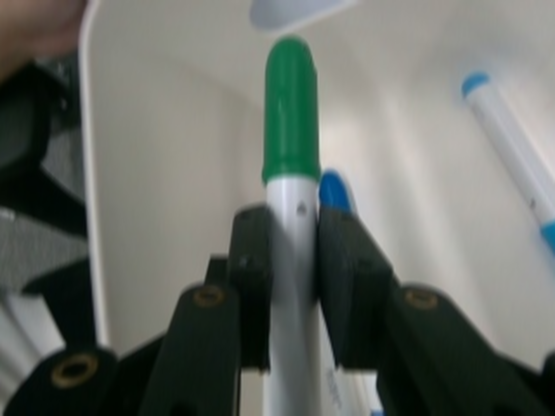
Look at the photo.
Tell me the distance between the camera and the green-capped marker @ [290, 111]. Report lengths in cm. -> The green-capped marker @ [290, 111] sits about 9.7 cm away.
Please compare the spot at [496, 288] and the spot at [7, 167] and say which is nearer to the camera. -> The spot at [496, 288], by the look of it.
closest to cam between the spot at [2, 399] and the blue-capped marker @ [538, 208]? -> The blue-capped marker @ [538, 208], I think.
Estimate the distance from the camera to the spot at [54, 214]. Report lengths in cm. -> The camera is 43.4 cm from the spot at [54, 214].
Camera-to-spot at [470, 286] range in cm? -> I'd say 19.6 cm.
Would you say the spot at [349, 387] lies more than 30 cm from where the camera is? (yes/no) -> No
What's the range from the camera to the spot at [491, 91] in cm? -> Its depth is about 20.8 cm.
